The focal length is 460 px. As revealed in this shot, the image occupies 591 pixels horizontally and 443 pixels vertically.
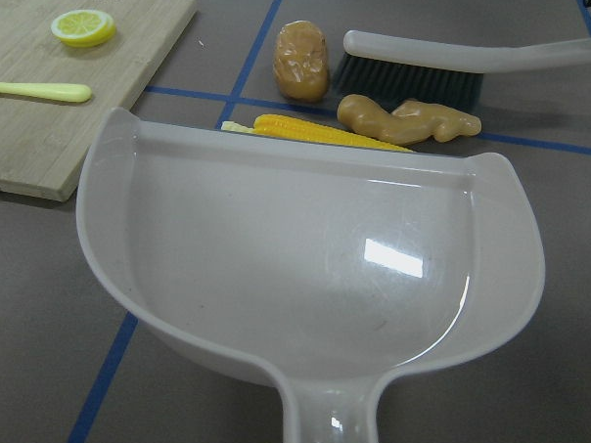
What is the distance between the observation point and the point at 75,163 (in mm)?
387

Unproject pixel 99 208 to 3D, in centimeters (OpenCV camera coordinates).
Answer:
(-9.2, -0.6, 21.5)

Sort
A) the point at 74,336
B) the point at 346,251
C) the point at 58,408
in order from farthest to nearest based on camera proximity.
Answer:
1. the point at 74,336
2. the point at 58,408
3. the point at 346,251

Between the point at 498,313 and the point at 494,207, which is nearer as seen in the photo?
the point at 498,313

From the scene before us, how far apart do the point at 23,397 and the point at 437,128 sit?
14.86 inches

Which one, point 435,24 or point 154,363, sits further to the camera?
point 435,24

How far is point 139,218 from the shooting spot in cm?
24.4

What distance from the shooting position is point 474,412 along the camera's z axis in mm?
281

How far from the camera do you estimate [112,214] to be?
0.227 meters

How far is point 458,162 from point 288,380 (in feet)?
0.623

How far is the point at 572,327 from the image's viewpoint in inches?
12.50

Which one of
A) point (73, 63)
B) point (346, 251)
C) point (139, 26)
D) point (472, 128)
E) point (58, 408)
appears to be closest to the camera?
point (346, 251)

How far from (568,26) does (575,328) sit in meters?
0.428

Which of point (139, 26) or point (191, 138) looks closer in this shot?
point (191, 138)

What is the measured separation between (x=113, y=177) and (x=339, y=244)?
0.124 metres

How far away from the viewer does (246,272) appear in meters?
0.241

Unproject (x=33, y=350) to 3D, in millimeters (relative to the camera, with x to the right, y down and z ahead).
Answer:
(-173, 86, 300)

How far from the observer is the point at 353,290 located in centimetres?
24.0

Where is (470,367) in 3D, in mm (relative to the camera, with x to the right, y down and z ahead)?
(115, 96, 298)

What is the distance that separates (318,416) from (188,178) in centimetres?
16.7

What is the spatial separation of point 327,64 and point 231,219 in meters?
0.263

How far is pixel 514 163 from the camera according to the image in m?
0.416

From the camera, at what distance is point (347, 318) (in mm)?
233
